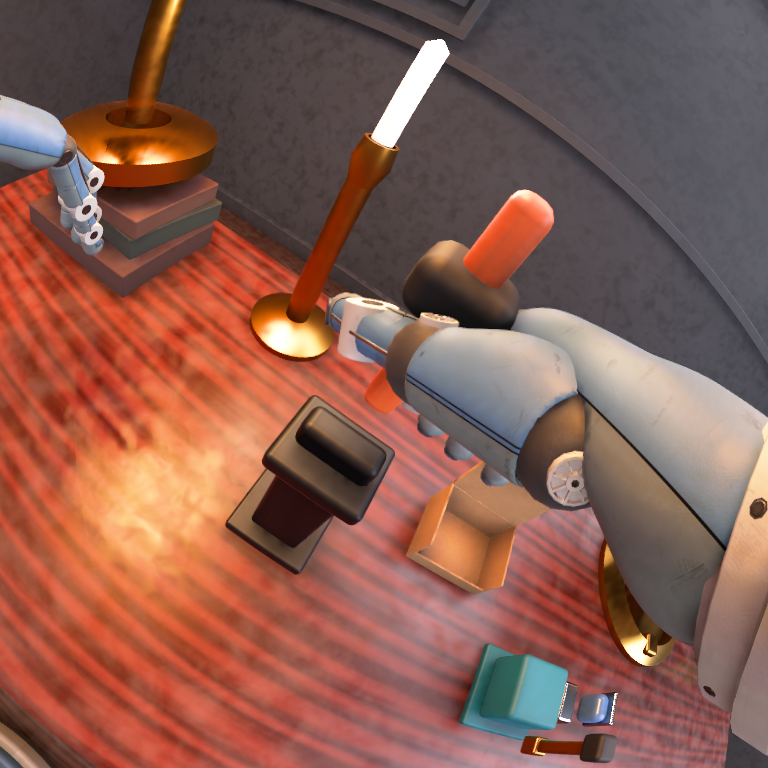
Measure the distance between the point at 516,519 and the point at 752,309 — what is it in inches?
71.71

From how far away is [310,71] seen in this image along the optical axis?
1448 millimetres

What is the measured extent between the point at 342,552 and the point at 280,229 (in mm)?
1897

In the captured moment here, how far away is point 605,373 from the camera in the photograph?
0.332ft

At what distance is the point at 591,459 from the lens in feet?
0.301

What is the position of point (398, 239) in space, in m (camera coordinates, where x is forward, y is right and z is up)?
(1.855, 0.071, 0.709)

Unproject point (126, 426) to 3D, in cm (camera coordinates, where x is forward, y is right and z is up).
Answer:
(40.5, -30.9, -5.1)

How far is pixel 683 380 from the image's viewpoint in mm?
80

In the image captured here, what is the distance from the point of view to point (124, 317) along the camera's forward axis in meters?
0.483

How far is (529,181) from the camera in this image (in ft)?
4.761

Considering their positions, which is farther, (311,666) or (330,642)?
(330,642)

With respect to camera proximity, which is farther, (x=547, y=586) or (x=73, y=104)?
(x=73, y=104)

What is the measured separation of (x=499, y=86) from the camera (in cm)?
118.7

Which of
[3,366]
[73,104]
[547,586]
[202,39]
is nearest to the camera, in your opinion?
[3,366]

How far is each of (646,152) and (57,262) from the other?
1883 millimetres

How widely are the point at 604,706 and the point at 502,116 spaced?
1827 millimetres

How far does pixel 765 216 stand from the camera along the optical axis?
3.369 ft

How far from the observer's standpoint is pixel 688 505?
0.059m

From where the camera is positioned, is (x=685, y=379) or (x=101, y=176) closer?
(x=685, y=379)

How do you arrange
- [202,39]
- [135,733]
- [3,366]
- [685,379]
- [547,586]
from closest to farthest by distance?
[685,379] → [135,733] → [3,366] → [547,586] → [202,39]

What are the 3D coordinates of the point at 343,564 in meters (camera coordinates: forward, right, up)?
(0.438, -0.048, -0.216)

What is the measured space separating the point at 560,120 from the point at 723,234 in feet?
2.839

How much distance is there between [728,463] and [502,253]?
0.127 m
